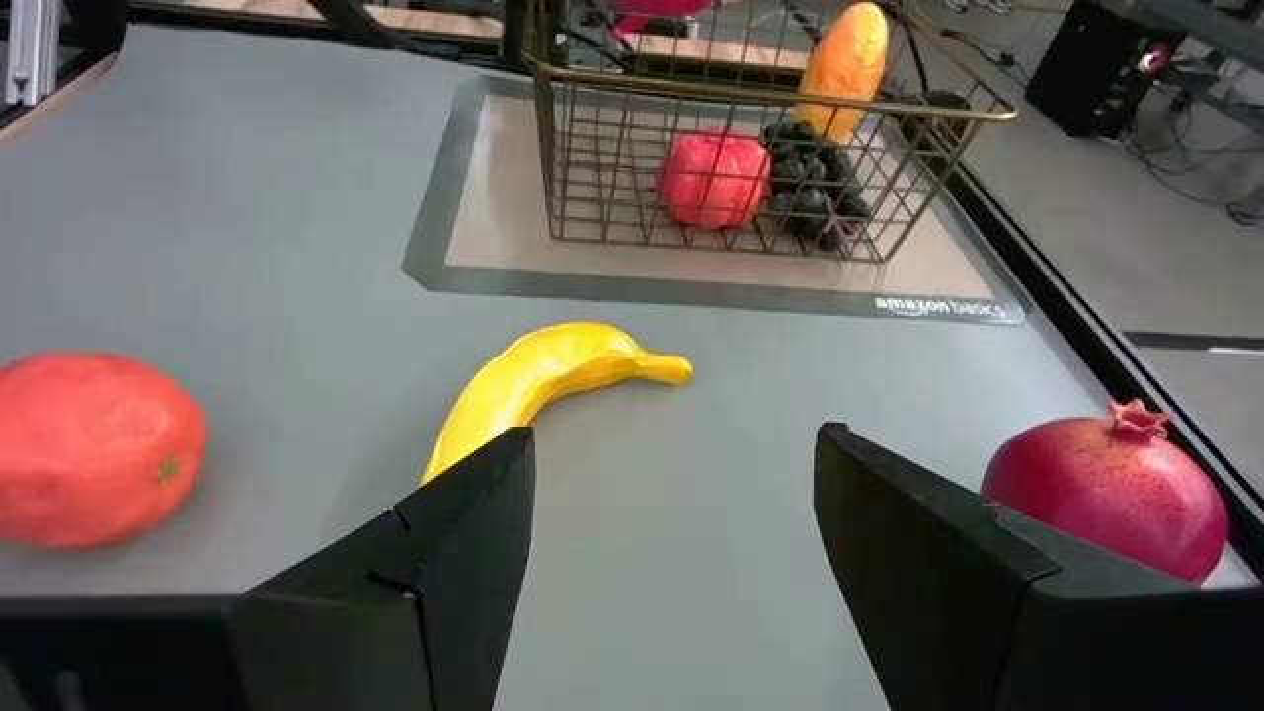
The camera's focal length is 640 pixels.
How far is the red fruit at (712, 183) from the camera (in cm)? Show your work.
Actual size ≈ 6.4 cm
Edge pixels: (712, 129), (712, 230)
Size in the image = 230 − 129 = 101 px
Distance from the camera = focal length × actual size / size in the image = 640 × 6.4 / 101 = 40.6 cm
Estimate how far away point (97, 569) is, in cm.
23.9
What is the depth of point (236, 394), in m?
0.304
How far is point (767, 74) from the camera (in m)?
0.649
